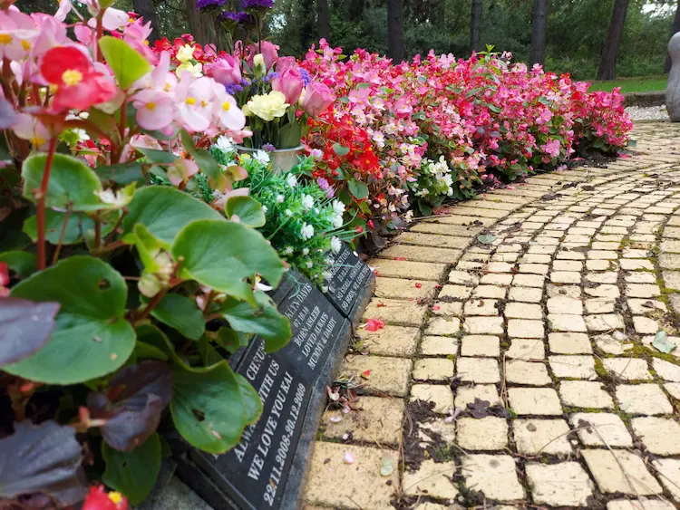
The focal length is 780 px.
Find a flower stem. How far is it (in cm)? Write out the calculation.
Location: (42, 204)
Endpoints: (38, 269), (53, 137)
Apparent size = √((53 − 38)² + (269 − 137)²) = 133 px
Physical size ≈ 7.8 cm
Depth = focal length × physical size ÷ apparent size = 780 × 7.8 ÷ 133 = 45.7 cm
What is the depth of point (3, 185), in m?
0.522
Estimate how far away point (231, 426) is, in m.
0.499
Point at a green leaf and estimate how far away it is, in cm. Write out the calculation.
Location: (79, 322)
Endpoints: (67, 383), (91, 257)
Apparent size = √((91 − 67)² + (383 − 257)²) = 128 px
Physical size ≈ 7.6 cm
Depth = focal length × physical size ÷ apparent size = 780 × 7.6 ÷ 128 = 46.3 cm
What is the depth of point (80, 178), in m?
0.483
